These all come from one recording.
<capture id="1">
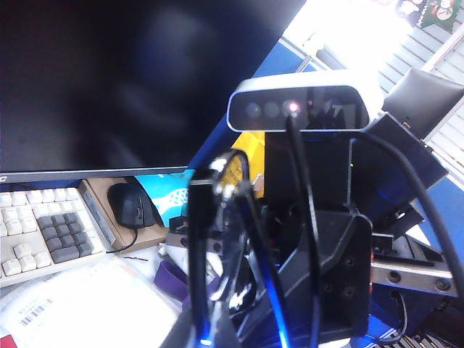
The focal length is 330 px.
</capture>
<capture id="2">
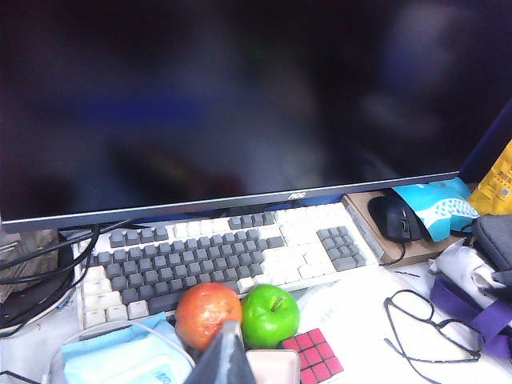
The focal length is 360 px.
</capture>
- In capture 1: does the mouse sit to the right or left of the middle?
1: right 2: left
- 2
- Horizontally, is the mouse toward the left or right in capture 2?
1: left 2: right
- 2
